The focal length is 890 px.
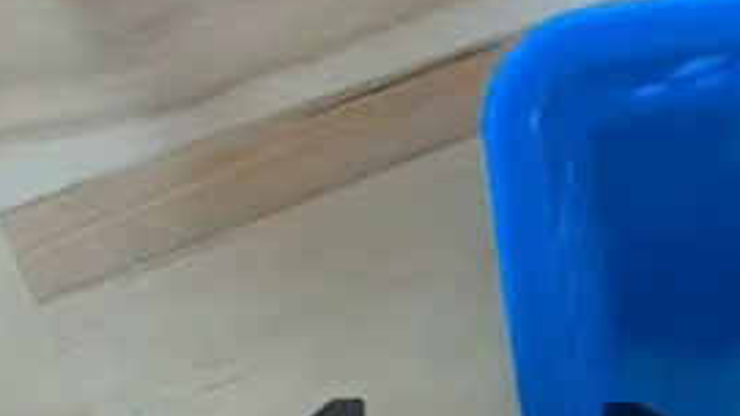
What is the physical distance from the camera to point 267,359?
0.494 feet

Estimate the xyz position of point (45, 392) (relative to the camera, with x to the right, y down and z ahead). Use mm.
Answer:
(-57, 33, 157)

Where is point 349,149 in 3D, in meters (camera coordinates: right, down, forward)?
(-0.003, -0.009, 0.141)

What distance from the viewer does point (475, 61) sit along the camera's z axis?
136mm

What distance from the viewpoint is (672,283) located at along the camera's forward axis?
0.452 feet

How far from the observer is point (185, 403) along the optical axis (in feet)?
0.51

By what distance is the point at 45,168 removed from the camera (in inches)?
5.81

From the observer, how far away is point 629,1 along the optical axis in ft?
0.44

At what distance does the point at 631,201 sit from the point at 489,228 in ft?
0.07

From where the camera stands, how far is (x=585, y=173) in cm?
13.6

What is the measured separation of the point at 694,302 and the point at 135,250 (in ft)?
0.30

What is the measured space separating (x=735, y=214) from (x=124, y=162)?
0.10 meters

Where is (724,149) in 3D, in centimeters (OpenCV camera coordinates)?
(5.4, -0.9, 13.3)

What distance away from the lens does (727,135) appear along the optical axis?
13.3 cm

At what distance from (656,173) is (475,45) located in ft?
0.11

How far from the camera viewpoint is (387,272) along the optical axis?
14.5 cm

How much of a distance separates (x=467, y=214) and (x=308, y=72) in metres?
0.03

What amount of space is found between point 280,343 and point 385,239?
2.6 cm
